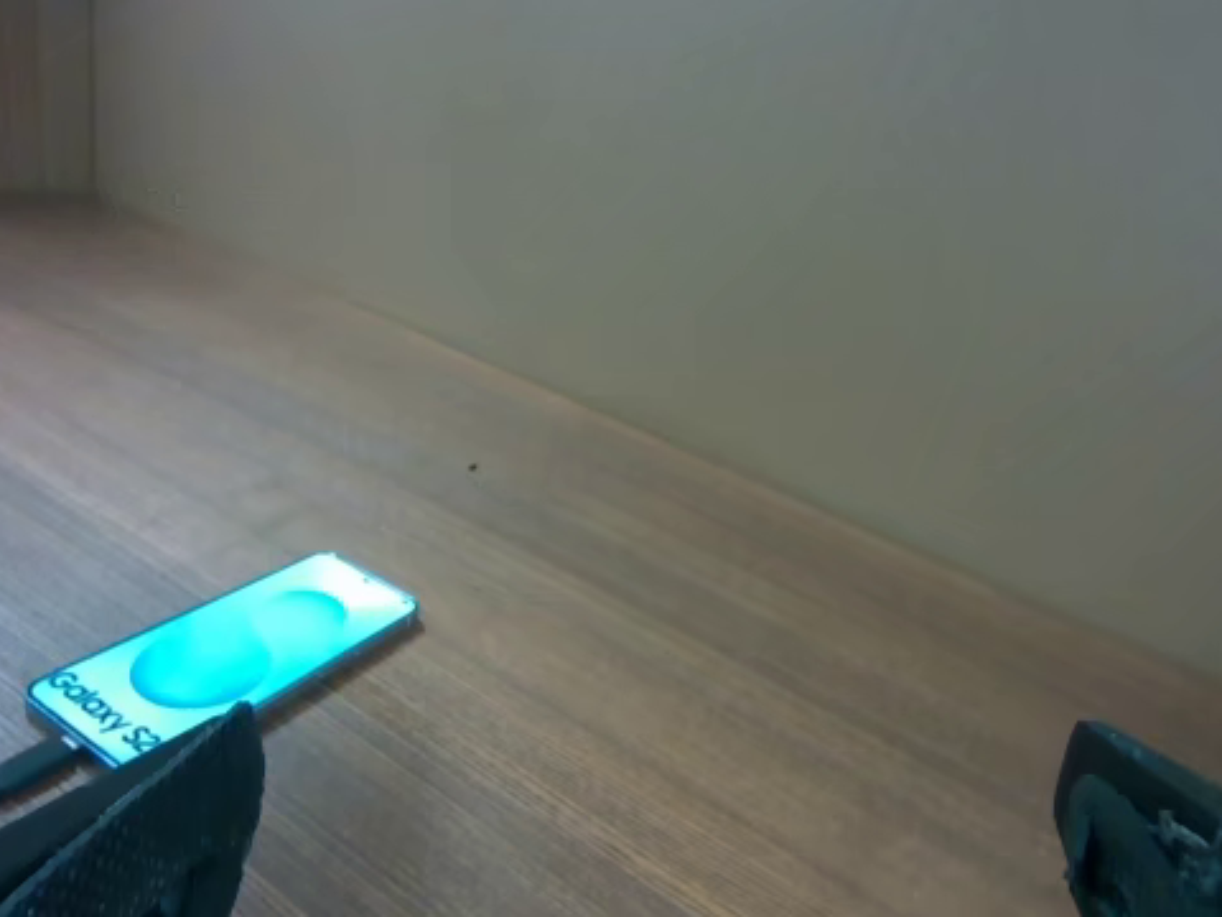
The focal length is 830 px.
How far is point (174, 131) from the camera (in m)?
0.851
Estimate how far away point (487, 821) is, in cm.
30.9
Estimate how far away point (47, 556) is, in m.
0.377
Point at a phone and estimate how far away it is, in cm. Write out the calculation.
Position in the image: (271, 635)
Endpoints: (67, 730), (390, 586)
Size in pixels = sqrt((390 - 67)**2 + (730 - 586)**2) = 354 px
Actual size ~ 14.2 cm
Depth = focal length * actual size / size in pixels = 830 * 14.2 / 354 = 33.3 cm
